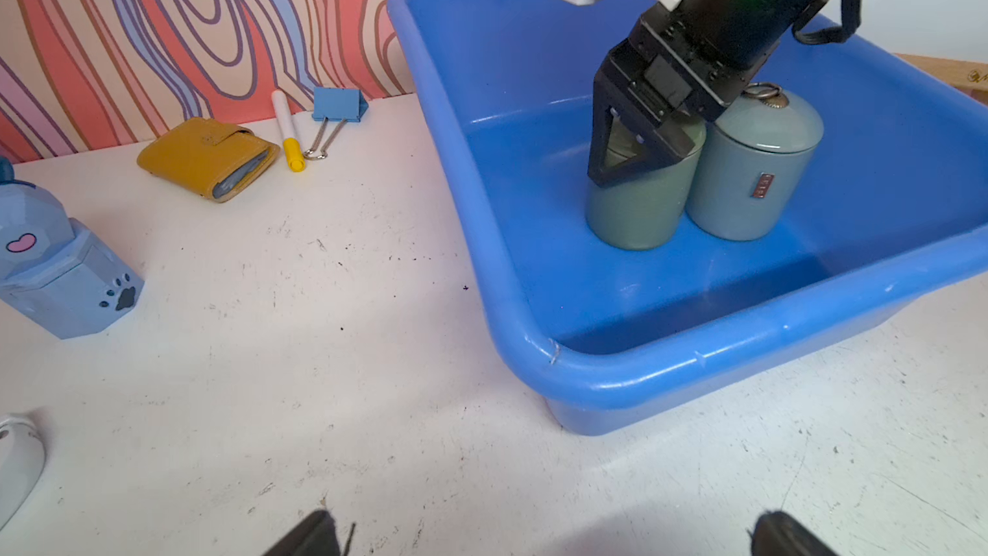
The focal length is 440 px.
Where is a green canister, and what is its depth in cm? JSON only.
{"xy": [765, 138], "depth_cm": 29.8}
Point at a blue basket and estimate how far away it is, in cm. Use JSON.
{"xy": [933, 192], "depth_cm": 27.4}
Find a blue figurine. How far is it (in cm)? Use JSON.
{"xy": [64, 278], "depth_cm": 28.2}
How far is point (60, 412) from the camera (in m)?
0.276
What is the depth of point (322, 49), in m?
0.481
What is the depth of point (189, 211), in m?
0.388
